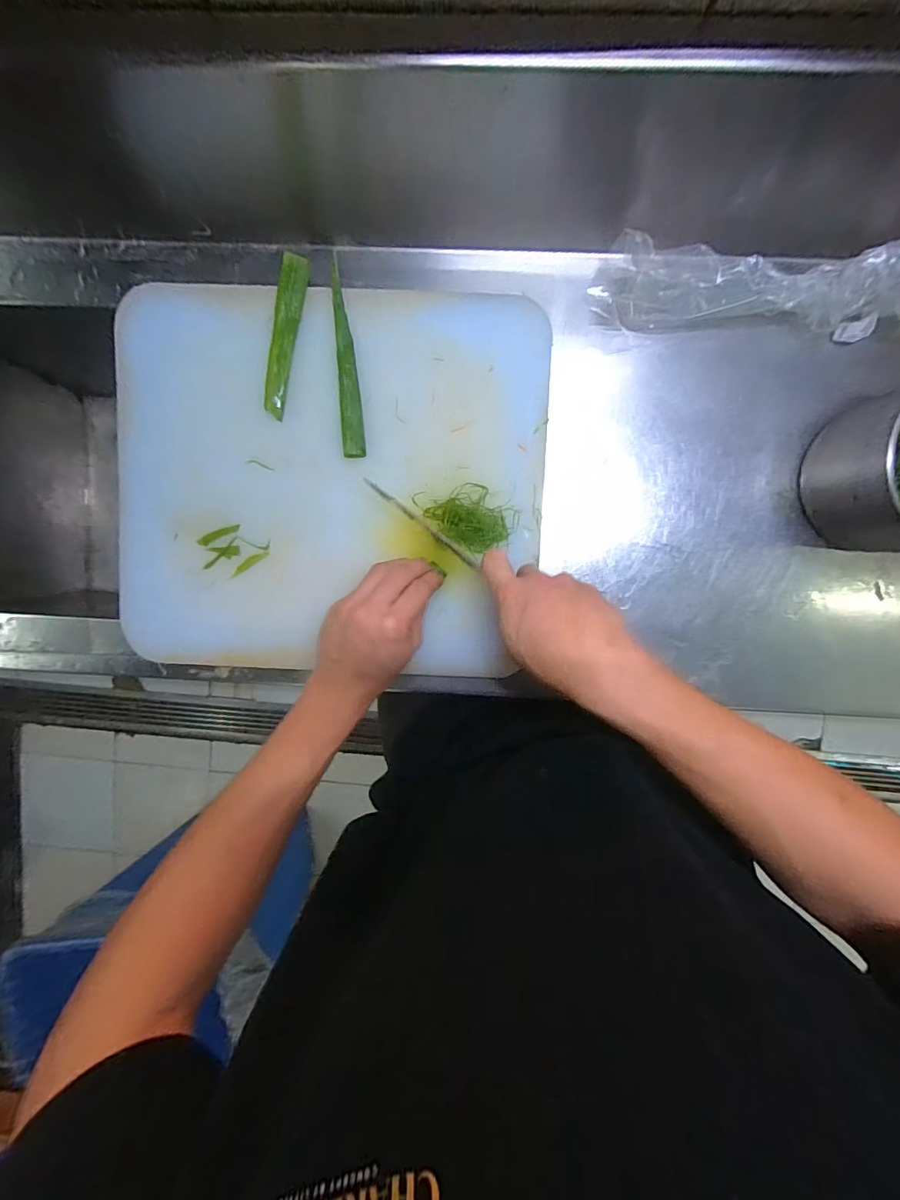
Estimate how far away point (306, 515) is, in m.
0.41
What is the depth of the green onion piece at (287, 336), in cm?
40.1
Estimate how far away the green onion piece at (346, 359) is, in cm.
40.0
